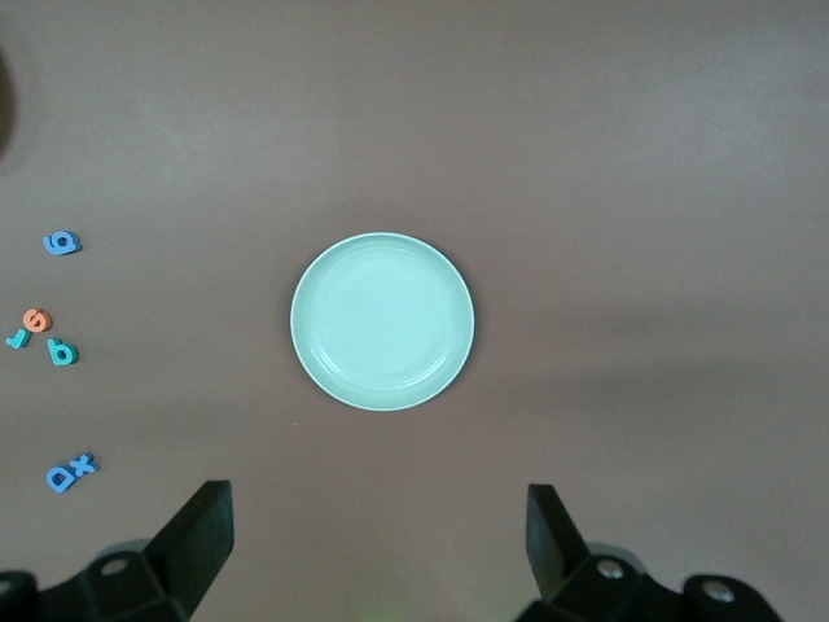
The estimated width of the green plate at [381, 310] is 20 cm.
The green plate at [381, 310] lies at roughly 56 cm from the camera.
